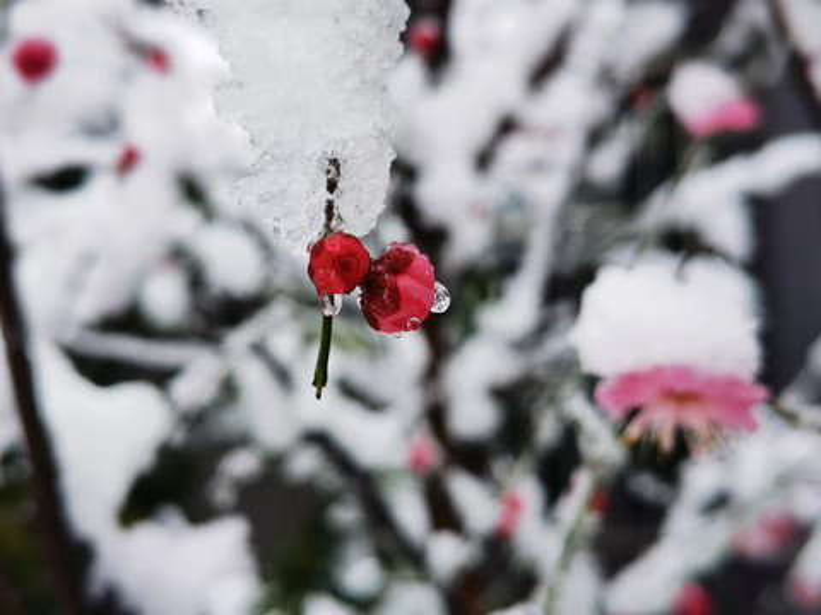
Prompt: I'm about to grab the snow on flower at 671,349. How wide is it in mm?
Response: 29 mm

